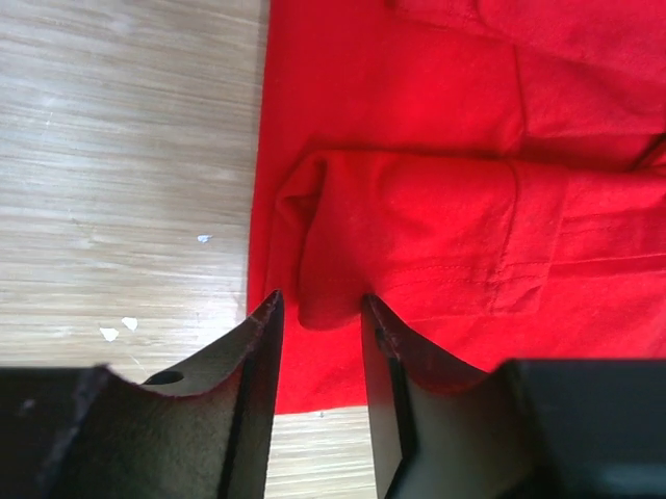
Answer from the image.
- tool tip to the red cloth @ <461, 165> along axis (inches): 1.3
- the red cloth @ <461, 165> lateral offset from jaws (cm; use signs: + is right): 4.8
